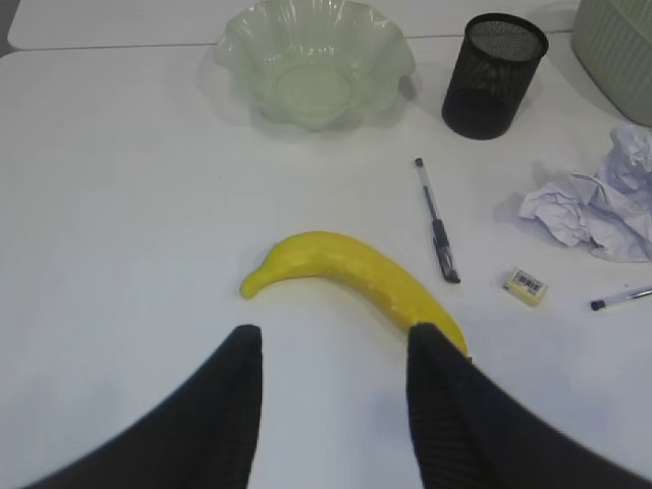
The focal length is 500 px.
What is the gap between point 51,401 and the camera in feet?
1.247

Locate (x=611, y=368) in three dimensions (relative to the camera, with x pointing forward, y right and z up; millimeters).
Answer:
(417, 235, -116)

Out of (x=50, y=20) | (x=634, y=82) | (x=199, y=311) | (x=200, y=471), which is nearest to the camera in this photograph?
(x=200, y=471)

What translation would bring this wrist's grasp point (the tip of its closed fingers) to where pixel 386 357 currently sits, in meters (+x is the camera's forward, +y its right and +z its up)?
(0.292, 0.047, -0.074)

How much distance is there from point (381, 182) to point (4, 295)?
14.06 inches

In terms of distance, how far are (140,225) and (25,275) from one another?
0.334ft

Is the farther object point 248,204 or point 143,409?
point 248,204

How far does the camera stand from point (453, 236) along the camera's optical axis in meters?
0.484

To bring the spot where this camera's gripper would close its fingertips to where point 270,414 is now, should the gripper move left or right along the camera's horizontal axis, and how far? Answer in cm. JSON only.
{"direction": "left", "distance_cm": 4.5}

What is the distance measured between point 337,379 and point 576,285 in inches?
9.31

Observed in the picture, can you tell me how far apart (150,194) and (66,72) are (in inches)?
8.61

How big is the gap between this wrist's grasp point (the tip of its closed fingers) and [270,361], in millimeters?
299

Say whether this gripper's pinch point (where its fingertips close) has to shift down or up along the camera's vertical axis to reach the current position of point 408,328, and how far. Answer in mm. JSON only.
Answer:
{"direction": "down", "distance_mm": 50}

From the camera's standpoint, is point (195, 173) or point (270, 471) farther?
point (195, 173)

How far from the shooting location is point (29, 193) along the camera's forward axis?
19.28 inches

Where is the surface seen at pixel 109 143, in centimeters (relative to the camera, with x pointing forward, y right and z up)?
(53.2, -22.9, 8.9)

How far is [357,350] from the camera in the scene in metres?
0.414

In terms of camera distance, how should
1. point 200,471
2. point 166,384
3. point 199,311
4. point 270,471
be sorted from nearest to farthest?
point 200,471 < point 270,471 < point 166,384 < point 199,311

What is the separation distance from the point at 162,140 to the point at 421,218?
0.937 ft

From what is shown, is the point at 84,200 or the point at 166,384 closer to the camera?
the point at 166,384

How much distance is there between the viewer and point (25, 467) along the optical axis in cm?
35.4

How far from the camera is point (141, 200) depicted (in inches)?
19.35

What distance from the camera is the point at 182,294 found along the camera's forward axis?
435mm

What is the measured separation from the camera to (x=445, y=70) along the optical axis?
62.8 centimetres

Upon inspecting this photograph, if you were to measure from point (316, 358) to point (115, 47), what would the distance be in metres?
0.465

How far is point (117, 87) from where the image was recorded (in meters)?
0.582

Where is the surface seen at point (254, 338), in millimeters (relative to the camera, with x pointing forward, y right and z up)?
(108, -16, -24)
